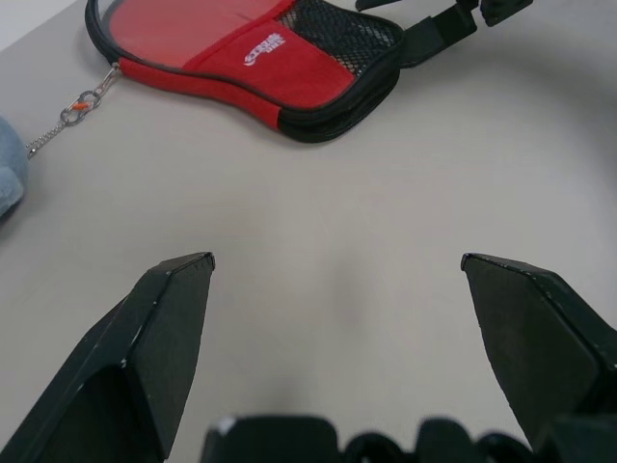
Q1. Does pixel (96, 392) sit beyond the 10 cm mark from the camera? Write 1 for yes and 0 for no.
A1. 0

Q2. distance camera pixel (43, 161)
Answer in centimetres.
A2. 24.7

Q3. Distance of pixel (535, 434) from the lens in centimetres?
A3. 7.1

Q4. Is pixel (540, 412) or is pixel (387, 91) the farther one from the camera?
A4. pixel (387, 91)

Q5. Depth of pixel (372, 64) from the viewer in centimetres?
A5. 25.7

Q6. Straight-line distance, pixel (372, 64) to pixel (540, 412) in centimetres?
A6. 23.9

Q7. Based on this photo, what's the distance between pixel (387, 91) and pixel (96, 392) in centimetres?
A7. 25.6

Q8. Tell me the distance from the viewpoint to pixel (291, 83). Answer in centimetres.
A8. 25.3

